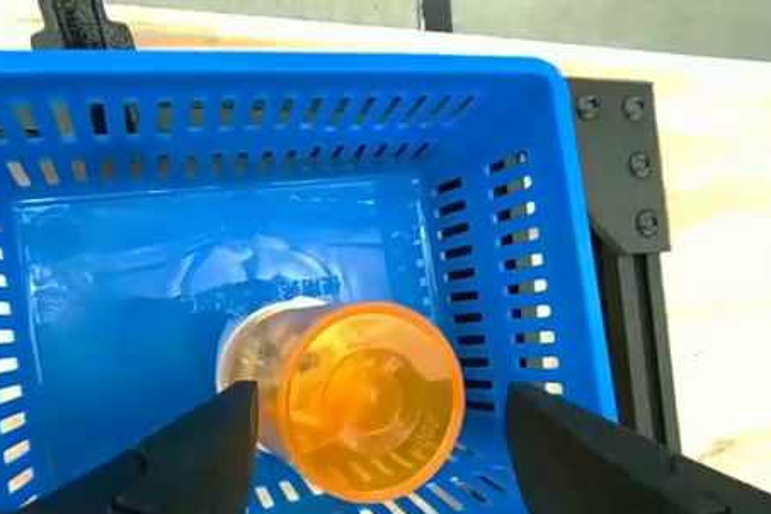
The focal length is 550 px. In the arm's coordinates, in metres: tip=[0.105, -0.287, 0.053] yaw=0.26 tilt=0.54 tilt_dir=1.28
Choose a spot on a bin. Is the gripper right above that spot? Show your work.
Bin: pixel (218, 256)
Going straight down, the gripper lands at: (384, 403)
Gap right in the picture ≈ -0.027 m
Gap up in the picture ≈ 0.039 m
Picture right, in the arm's axes = (cos(yaw), sin(yaw)) = (cos(0.26), sin(0.26)) = (0.966, 0.257)
Picture up, in the arm's axes = (-sin(yaw), cos(yaw)) = (-0.257, 0.966)
Move = gap right * picture right + gap up * picture up = -0.027 * (0.966, 0.257) + 0.039 * (-0.257, 0.966) = (-0.036, 0.031) m
Goal = tip + move = (0.105, -0.287) + (-0.036, 0.031) = (0.069, -0.256) m
Distance to move = sqrt((-0.036)^2 + 0.031^2) = 0.048 m
Lined up (within 0.02 m)? 0.048 >= 0.02, so no
